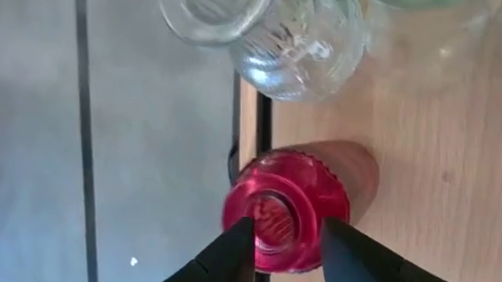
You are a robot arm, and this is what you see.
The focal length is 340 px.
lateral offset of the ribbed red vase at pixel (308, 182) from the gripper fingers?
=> The lateral offset of the ribbed red vase at pixel (308, 182) from the gripper fingertips is 0.006 meters right.
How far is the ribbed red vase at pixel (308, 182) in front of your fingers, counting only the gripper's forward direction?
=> In the gripper's forward direction, the gap from the tips to the ribbed red vase at pixel (308, 182) measures 0.010 meters.
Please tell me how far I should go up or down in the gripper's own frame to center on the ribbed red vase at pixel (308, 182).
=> The up/down offset of the ribbed red vase at pixel (308, 182) from the tool axis, in the gripper's frame, is 0.014 meters up.
